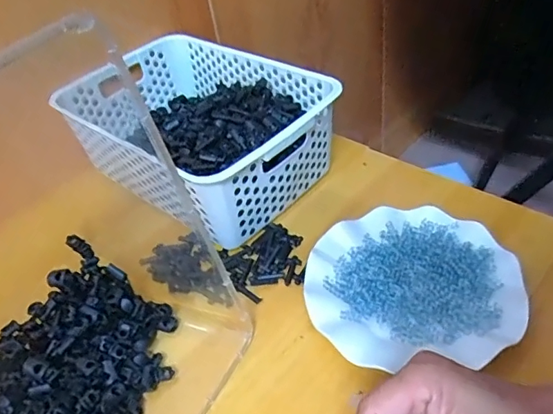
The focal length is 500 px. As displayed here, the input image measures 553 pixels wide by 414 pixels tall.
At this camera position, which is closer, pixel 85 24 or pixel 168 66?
pixel 85 24

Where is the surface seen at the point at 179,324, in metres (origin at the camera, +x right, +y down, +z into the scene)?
(-0.090, 0.110, 0.469)

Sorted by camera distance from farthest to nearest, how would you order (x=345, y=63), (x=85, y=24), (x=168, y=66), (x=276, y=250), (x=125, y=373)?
(x=345, y=63) → (x=168, y=66) → (x=276, y=250) → (x=125, y=373) → (x=85, y=24)

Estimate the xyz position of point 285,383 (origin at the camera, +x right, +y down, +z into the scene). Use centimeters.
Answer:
(0.8, 14.8, 42.1)

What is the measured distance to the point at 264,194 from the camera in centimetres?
51.6

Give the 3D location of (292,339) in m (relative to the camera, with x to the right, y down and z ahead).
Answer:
(0.014, 0.119, 0.450)

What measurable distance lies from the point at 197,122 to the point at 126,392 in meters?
0.31

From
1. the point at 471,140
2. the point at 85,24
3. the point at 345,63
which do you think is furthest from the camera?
the point at 471,140

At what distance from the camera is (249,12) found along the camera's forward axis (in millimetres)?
921

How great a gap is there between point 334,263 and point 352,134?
1.08 m

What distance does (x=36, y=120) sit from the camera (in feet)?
2.09

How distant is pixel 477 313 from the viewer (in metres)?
0.42

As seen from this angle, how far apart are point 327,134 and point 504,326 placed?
269mm

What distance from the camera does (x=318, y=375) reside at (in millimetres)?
418

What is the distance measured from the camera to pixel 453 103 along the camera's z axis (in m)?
1.34

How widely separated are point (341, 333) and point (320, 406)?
6.1cm

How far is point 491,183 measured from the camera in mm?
1279

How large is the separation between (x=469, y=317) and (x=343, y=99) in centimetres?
103.9

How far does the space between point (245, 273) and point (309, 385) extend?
137 mm

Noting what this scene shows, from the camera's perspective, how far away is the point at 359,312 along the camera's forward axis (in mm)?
447

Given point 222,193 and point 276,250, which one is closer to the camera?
point 222,193

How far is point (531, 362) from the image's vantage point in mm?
408

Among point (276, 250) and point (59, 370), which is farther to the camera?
point (276, 250)
